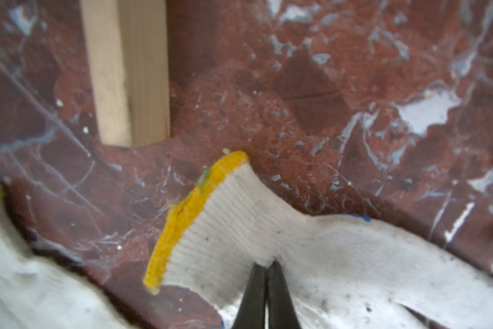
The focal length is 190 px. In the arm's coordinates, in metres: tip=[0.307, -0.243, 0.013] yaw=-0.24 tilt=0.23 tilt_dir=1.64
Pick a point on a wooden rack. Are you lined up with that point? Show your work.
Wooden rack: pixel (124, 72)
Going straight down, the gripper lands at: (267, 265)
Gap right in the image ≈ -0.045 m
Gap up in the image ≈ 0.086 m
Image right, in the arm's axes = (cos(yaw), sin(yaw)) = (cos(-0.24), sin(-0.24)) = (0.971, -0.238)
Image up, in the arm's axes = (-sin(yaw), cos(yaw)) = (0.238, 0.971)
Move = gap right × image right + gap up × image up = -0.045 × (0.971, -0.238) + 0.086 × (0.238, 0.971) = (-0.023, 0.094) m
Goal = tip + move = (0.307, -0.243) + (-0.023, 0.094) = (0.284, -0.149) m
Distance to move = √((-0.023)² + 0.094²) = 0.097 m
Lined up (within 0.02 m)? 0.097 ≥ 0.02, so no
